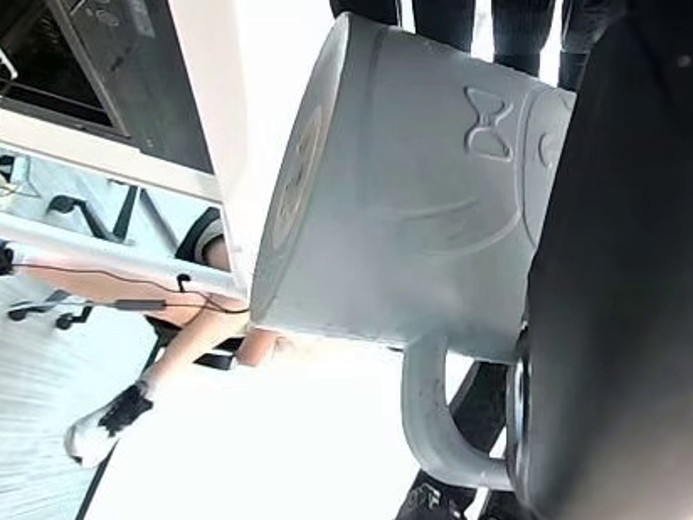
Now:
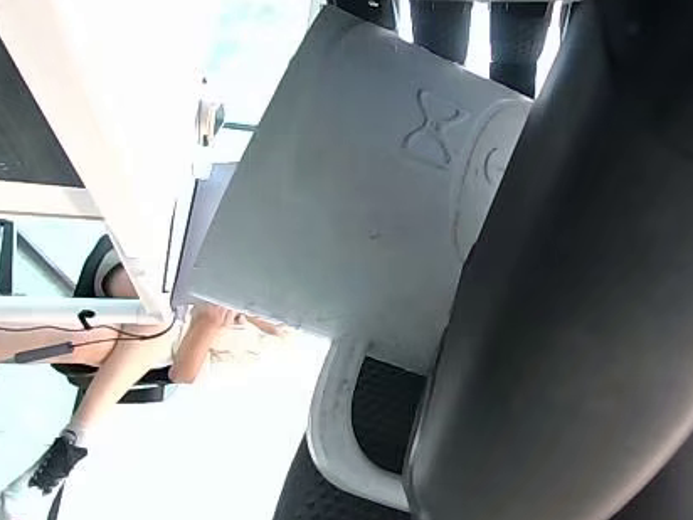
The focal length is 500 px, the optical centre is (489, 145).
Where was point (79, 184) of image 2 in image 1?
[210, 171]
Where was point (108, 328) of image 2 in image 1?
[199, 295]
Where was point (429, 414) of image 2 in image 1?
on the gripper
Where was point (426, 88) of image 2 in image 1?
moved
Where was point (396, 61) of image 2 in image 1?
moved
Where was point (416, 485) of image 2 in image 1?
on the gripper
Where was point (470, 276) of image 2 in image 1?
on the gripper
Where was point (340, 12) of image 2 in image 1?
on the gripper
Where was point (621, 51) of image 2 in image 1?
on the gripper
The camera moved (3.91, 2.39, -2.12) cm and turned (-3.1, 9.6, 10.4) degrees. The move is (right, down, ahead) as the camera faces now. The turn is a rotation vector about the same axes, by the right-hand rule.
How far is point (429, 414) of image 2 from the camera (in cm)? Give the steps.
Same point in image 1: it moves with the camera, so can't triangulate
Estimated depth ~ 7.6 cm
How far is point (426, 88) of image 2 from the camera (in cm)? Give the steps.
Same point in image 1: it moved, so can't triangulate
Estimated depth ~ 9.9 cm
